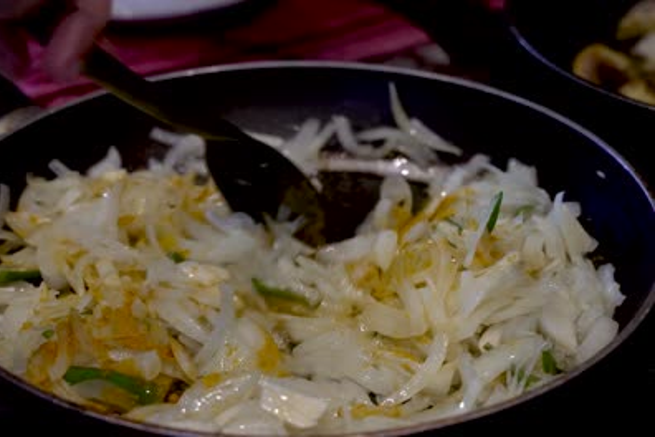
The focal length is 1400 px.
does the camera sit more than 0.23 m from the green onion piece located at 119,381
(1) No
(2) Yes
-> (2)
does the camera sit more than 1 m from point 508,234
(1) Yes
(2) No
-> (2)
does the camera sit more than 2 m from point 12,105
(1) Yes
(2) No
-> (2)
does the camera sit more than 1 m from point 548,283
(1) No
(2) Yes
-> (1)
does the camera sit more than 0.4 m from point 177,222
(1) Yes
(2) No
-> (1)
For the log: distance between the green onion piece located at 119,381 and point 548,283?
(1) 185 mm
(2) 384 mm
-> (1)
